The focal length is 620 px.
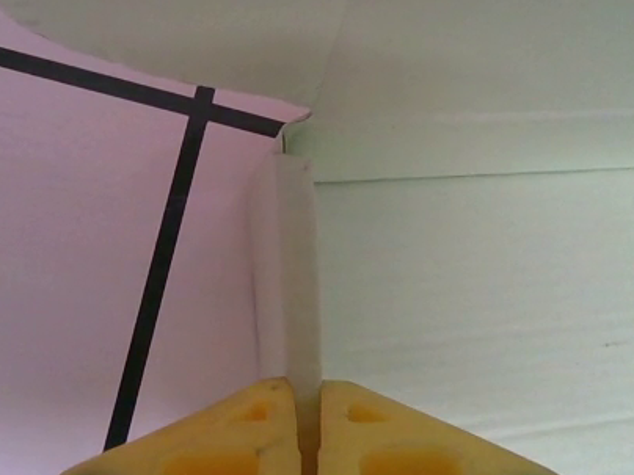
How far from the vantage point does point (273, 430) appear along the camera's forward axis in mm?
77

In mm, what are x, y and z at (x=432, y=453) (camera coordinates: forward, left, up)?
(74, -13, -25)

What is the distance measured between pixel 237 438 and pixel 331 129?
61mm

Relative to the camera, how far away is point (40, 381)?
0.394 ft

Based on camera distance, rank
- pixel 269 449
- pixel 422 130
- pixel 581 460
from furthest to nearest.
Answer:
pixel 581 460 > pixel 422 130 > pixel 269 449

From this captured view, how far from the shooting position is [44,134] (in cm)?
12.2

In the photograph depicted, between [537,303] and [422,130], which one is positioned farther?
[537,303]

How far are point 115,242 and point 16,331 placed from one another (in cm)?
2.5

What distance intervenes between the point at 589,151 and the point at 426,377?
6.1 centimetres

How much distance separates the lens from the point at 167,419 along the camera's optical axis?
0.125m

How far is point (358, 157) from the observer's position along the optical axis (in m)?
0.127

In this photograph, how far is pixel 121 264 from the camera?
0.408 ft

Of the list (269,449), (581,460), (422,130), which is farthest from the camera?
(581,460)

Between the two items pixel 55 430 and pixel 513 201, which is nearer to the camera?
pixel 55 430

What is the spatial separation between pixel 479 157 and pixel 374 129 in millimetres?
29

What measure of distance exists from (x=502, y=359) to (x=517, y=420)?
0.013 m

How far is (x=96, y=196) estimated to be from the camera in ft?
0.407

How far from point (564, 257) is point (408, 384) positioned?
0.047 metres

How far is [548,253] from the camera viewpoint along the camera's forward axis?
0.470 ft

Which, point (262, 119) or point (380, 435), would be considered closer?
point (380, 435)

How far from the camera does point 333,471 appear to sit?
68 millimetres

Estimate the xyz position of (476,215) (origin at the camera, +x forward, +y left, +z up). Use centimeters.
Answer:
(14.0, -3.6, 0.5)

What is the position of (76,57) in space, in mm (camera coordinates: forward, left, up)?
(124, 50, 37)
